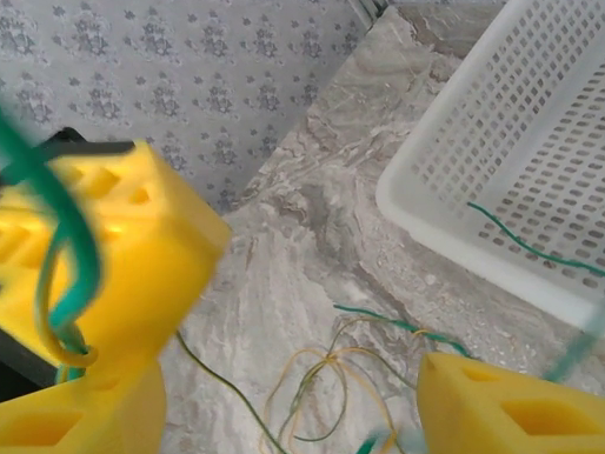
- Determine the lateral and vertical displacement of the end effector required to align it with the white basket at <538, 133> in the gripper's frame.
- 24.1 centimeters to the right and 5.2 centimeters down
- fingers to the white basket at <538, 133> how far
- 42.9 centimeters
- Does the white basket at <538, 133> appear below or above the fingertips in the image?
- above
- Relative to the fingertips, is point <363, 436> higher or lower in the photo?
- lower
